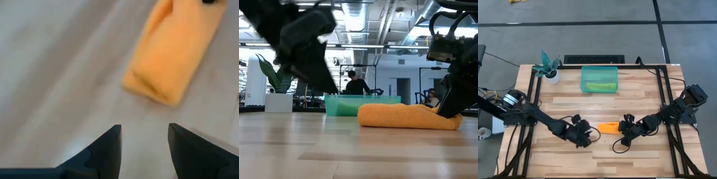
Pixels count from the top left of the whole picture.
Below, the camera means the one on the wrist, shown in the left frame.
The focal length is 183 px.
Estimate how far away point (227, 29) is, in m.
0.207
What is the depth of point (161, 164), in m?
0.153
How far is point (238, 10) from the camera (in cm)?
21.7
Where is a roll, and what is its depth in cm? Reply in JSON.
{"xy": [173, 50], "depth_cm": 16.7}
